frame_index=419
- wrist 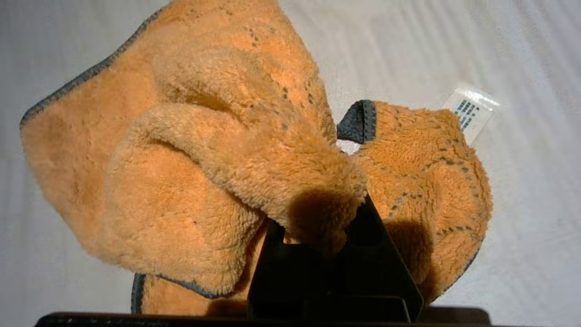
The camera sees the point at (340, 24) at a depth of 16.0 cm.
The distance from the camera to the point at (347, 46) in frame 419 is 15.6 cm.
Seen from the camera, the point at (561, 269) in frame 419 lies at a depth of 14.1 cm.
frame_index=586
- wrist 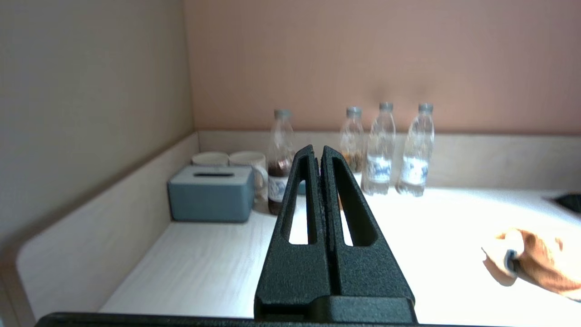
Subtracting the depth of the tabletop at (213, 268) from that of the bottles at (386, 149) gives 23.2 cm.
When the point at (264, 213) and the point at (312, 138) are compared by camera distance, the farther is the point at (312, 138).
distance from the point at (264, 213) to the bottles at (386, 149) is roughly 33.3 cm
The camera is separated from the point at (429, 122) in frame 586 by 69.1 cm.
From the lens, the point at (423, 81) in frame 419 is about 14.5 cm away.
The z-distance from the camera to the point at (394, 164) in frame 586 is 76.9 cm.
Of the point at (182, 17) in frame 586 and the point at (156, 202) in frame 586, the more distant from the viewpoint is the point at (182, 17) in frame 586.
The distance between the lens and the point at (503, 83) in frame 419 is 13.9 cm.
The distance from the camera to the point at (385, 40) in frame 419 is 15.4 cm.
